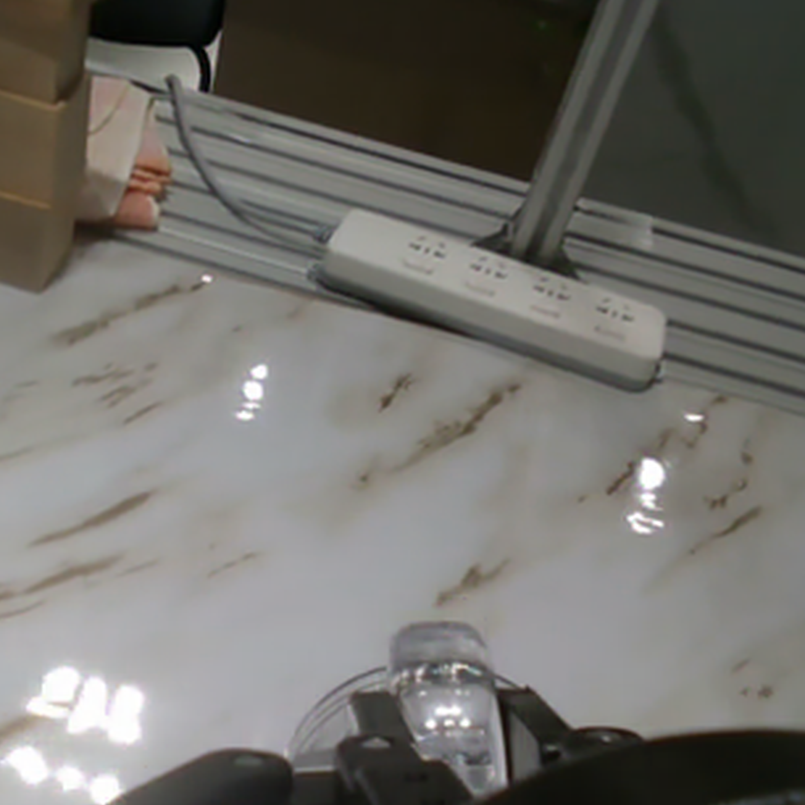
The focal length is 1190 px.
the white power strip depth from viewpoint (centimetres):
75
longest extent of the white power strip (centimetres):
22
